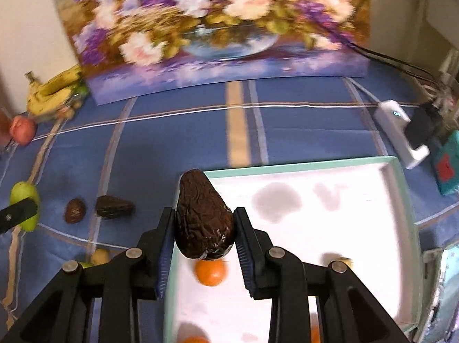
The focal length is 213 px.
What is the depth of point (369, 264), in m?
0.16
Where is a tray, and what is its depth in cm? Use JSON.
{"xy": [306, 165], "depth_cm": 22.4}
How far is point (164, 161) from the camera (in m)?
0.30
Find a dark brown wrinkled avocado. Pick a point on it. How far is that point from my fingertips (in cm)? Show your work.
Where the fingertips would meet: pixel (203, 217), depth: about 12.9 cm
Dark brown wrinkled avocado: pixel (203, 219), depth: about 10.6 cm
Forward = object depth - fingertip depth = 10.6 - 12.9 = -2.3 cm
Right of the fingertips: about 0.0 cm
Down from the fingertips: about -0.6 cm
Distance = sqrt(forward^2 + right^2 + down^2) = sqrt((-2.3)^2 + 0.0^2 + (-0.6)^2) = 2.4 cm
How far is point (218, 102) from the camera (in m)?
0.34
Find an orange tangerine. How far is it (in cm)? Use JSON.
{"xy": [210, 272], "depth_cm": 18.7}
